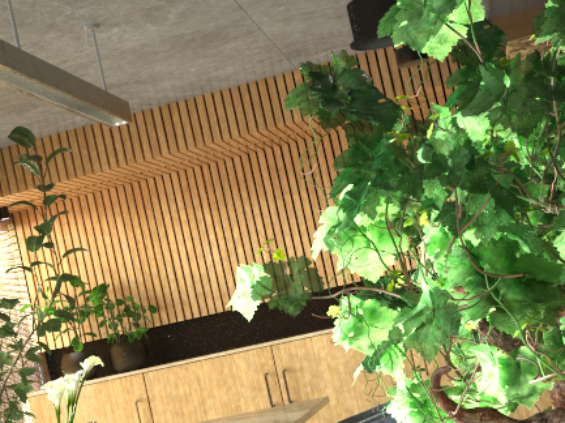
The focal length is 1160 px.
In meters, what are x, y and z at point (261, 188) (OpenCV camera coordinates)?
(-0.20, -0.21, 11.13)

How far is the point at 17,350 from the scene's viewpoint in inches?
392

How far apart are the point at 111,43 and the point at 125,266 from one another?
3.96 m

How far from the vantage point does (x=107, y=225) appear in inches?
448

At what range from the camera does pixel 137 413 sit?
10497 mm

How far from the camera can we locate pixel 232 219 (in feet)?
36.6

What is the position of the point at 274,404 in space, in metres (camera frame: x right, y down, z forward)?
(-0.07, 1.74, 10.39)

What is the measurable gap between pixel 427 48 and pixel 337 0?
661cm

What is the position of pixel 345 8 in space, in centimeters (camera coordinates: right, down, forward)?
(44, -142, 831)

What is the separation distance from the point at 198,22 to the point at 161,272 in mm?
3970

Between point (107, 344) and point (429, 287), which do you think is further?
point (107, 344)

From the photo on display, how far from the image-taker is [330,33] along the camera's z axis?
895 centimetres

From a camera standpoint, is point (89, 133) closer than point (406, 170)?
No

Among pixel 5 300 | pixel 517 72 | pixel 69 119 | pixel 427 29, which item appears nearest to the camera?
pixel 517 72

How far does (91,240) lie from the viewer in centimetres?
1139

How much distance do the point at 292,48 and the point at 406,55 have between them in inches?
35.7

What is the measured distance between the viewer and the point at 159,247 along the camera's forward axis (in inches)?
444

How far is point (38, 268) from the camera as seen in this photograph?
11479 millimetres

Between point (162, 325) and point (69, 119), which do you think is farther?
point (162, 325)

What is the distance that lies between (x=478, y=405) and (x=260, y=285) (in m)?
1.00

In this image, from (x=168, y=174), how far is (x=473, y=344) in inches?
355

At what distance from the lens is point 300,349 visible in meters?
10.4

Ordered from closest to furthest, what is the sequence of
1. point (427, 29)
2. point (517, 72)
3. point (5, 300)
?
point (517, 72) → point (427, 29) → point (5, 300)
